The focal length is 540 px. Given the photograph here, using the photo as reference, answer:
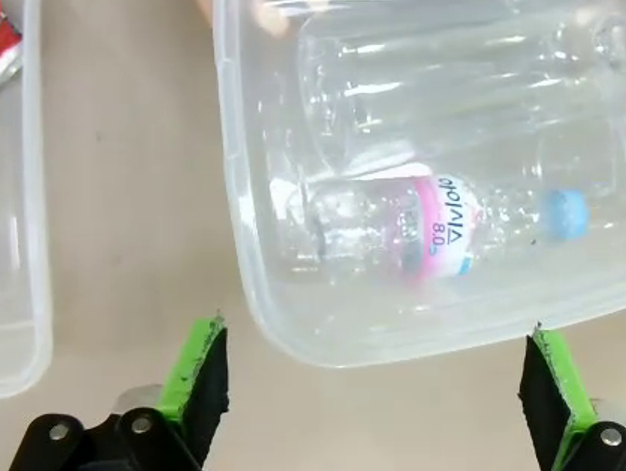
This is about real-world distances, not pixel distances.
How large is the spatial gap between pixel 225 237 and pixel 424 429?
238 millimetres

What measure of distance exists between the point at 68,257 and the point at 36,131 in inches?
3.81

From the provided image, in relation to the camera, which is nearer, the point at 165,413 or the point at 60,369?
the point at 165,413

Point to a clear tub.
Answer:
(259, 287)

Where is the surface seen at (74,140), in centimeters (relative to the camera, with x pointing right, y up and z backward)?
(-17.8, 6.8, -37.2)

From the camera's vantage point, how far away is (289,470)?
16.68 inches

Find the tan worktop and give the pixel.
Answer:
(129, 165)

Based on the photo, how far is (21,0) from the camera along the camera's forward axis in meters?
0.353

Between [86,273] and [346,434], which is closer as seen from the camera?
[86,273]

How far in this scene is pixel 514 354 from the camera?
0.466 metres

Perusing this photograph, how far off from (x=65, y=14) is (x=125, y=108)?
92 millimetres

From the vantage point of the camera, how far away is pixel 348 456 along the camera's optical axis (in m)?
0.435

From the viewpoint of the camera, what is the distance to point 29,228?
14.51 inches

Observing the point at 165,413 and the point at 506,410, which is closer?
the point at 165,413

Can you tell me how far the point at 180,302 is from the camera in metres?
0.397

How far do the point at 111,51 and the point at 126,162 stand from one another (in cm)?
8.5

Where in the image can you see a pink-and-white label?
(429,230)

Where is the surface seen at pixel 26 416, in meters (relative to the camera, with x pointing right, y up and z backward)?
(-0.228, -0.145, -0.374)

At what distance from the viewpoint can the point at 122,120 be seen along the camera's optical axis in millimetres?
380

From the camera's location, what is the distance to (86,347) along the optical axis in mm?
383
